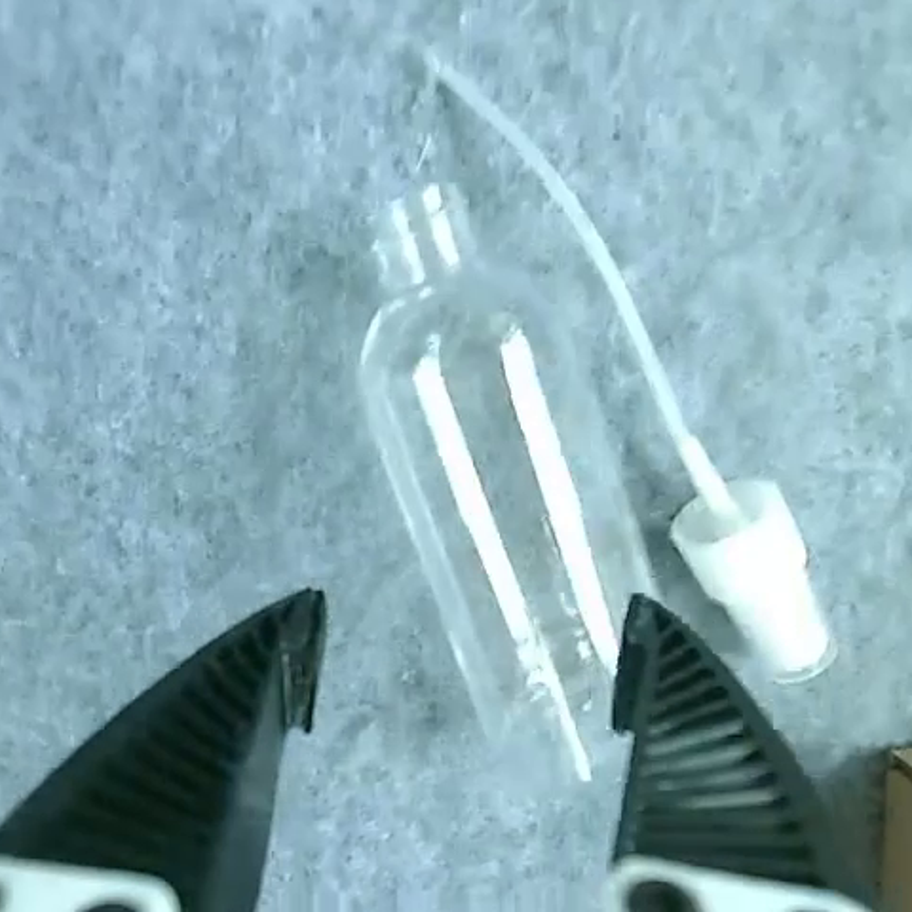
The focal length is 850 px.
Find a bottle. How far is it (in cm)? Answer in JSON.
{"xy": [481, 399], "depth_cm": 18.2}
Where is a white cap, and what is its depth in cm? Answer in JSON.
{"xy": [747, 565], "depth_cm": 17.3}
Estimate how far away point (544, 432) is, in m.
0.184
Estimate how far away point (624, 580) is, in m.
0.192
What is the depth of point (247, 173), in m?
0.170
